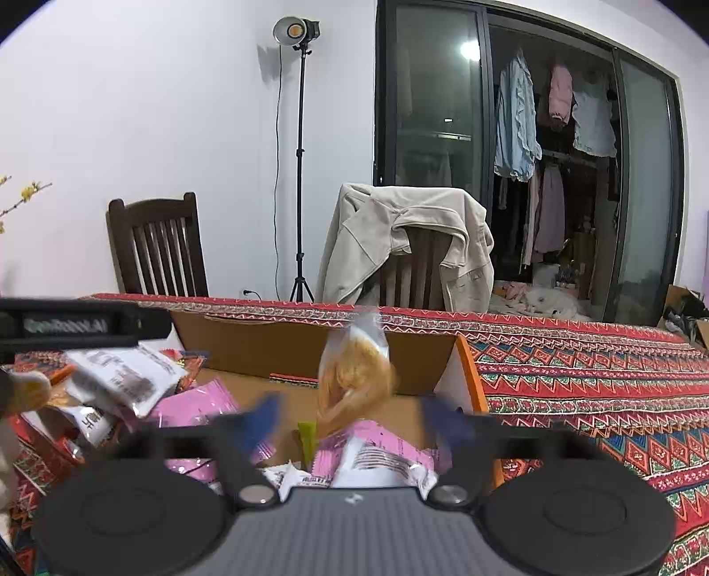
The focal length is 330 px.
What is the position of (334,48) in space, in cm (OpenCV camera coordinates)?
(-11.8, -149.8, 135.3)

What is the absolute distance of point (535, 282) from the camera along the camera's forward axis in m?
3.125

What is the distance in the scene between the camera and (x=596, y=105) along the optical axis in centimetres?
176.0

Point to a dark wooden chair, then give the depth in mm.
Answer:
(160, 248), 868 mm

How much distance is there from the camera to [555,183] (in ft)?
8.327

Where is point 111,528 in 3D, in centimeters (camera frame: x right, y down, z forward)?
(-4.2, 3.6, 3.6)

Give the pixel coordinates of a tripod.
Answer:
[299, 178]

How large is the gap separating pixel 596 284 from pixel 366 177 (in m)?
2.806

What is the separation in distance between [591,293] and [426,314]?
3.439 meters

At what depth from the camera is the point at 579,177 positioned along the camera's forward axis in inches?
104.82

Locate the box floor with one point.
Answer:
(266, 390)

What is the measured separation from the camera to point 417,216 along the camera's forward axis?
0.991 meters

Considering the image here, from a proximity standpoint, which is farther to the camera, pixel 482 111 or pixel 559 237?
pixel 559 237

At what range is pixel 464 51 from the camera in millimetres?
1399

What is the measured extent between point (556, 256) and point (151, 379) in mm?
3797

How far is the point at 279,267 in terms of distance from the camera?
5.723 feet

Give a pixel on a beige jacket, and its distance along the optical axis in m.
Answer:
(365, 235), 1.026 m

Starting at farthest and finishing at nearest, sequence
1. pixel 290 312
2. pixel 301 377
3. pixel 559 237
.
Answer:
pixel 559 237, pixel 290 312, pixel 301 377

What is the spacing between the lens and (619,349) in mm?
411

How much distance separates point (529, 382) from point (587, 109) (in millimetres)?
2913

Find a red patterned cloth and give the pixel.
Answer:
[576,381]

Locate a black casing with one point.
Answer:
(67, 326)

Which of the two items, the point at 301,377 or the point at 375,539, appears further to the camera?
the point at 301,377
